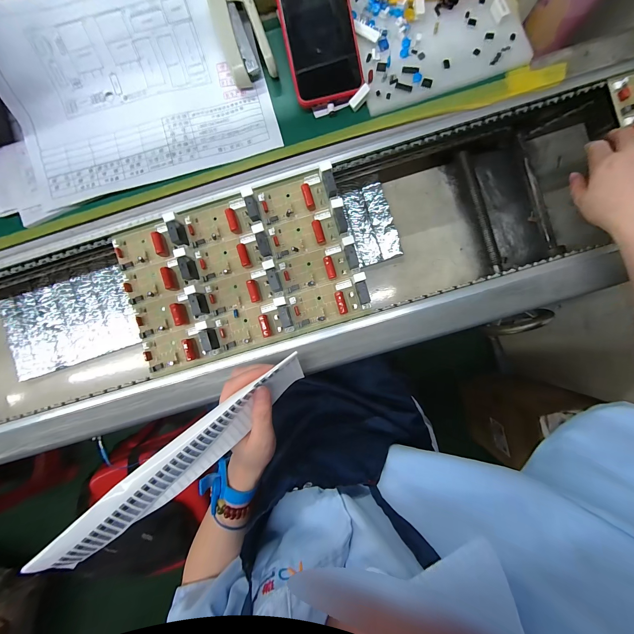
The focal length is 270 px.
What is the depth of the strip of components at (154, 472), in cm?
23.8
